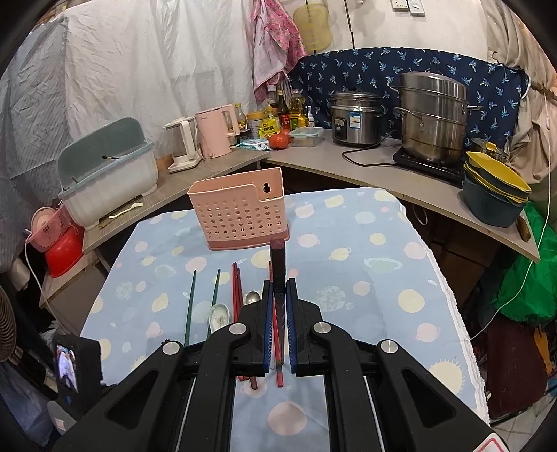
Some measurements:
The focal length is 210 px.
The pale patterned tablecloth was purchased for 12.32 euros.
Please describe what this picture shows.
The picture shows a kitchen with a table covered by a pale patterned cloth, on which slender sticks, spoons and a pinkish box are placed, surrounded by counters holding pots, bottles and other kitchenware.

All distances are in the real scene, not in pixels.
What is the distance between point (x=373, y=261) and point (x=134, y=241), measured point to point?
62.1 cm.

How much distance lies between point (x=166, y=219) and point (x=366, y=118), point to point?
86.6 cm.

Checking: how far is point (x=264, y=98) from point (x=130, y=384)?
144.4 cm.

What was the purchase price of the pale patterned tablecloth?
The pale patterned tablecloth was purchased for 12.32 euros.

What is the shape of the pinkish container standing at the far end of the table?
The pinkish container is shaped like a rectangular box.

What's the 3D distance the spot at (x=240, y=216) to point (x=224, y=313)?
18.8 cm.

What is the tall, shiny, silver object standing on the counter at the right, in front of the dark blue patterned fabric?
A metal cooking pot.

